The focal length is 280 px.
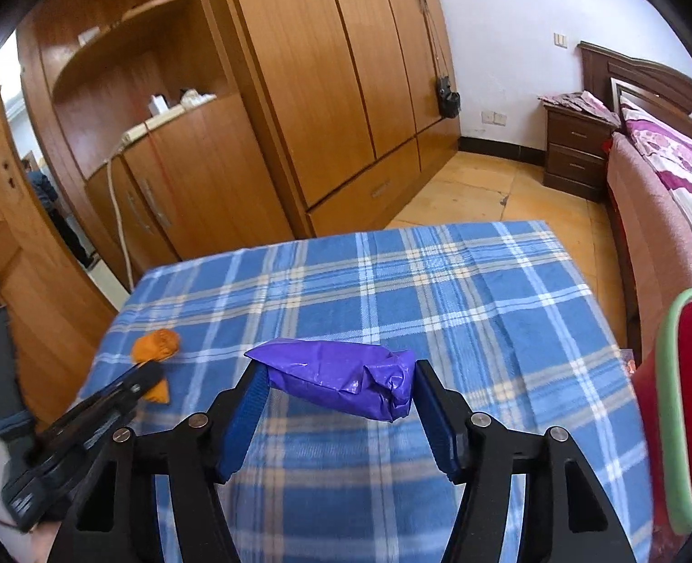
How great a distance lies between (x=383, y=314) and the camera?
0.221 m

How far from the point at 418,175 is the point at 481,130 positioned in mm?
836

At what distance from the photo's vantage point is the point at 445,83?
126.0 centimetres

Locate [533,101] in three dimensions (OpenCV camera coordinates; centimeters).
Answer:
(122.3, -119.0, 124.0)

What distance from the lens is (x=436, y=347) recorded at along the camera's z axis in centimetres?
18.9

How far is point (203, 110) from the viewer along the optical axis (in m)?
0.534

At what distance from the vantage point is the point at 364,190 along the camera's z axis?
1020 millimetres

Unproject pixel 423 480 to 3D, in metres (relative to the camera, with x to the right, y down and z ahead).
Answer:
(0.045, 0.112, 0.125)

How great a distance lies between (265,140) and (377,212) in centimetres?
58.9

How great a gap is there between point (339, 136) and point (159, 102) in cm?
57.1

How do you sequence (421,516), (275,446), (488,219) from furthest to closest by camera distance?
(488,219)
(275,446)
(421,516)

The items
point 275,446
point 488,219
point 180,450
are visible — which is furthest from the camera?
point 488,219

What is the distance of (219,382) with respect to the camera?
0.202 meters

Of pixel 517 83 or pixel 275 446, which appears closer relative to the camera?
pixel 275 446

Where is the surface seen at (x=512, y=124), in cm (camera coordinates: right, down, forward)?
(114.1, -108.6, 146.1)

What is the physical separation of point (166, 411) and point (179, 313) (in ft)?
0.397

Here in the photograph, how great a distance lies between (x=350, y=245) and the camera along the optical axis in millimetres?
295

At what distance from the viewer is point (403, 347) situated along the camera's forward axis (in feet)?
0.639

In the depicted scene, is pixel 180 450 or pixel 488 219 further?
pixel 488 219

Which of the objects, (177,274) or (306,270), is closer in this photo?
(306,270)

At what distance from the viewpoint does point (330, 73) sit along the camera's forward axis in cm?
69.3

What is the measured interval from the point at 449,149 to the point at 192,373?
193.2cm

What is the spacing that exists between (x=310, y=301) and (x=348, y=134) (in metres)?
0.790
